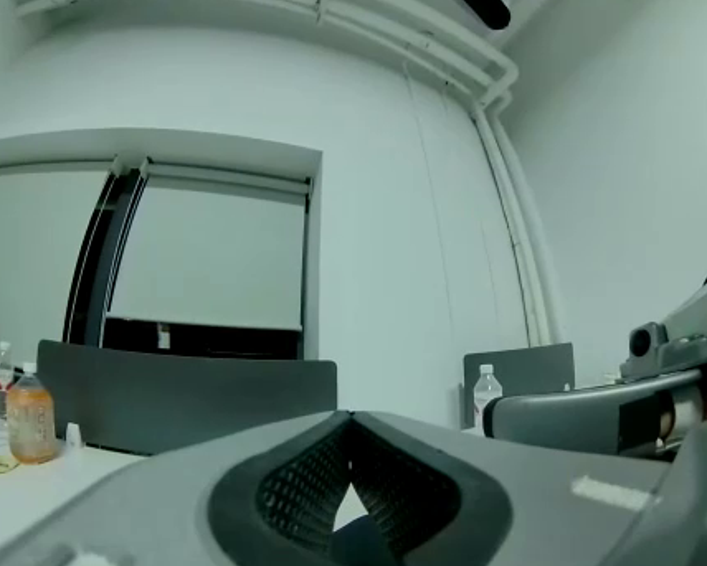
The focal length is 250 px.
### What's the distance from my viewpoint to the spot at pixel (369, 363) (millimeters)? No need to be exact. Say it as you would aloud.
seven hundred forty-seven millimetres

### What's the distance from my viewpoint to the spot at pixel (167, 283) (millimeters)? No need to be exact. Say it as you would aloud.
seven hundred thirty-six millimetres

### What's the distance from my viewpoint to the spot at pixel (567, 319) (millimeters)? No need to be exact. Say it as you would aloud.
one thousand one hundred eight millimetres

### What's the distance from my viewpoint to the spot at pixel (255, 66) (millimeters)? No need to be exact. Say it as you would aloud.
nine hundred thirty-one millimetres

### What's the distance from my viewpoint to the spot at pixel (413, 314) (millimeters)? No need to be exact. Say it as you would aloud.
eight hundred sixty-seven millimetres

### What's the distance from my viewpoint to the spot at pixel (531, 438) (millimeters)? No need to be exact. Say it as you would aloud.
eighty-four millimetres

